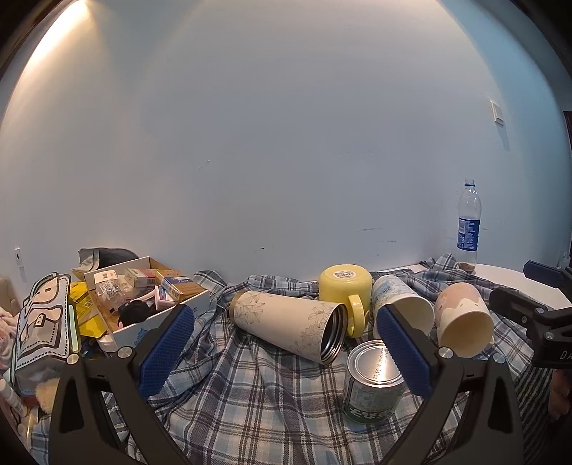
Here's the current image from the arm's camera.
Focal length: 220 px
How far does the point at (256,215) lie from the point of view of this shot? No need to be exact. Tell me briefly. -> The point at (256,215) appears at a camera distance of 48 cm.
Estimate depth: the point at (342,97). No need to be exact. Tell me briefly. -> The estimated depth of the point at (342,97) from the camera is 43 cm.
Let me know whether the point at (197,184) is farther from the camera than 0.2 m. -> Yes
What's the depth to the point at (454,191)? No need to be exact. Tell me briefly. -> From where the picture was taken, the point at (454,191) is about 51 cm away.
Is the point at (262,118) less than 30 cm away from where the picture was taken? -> No
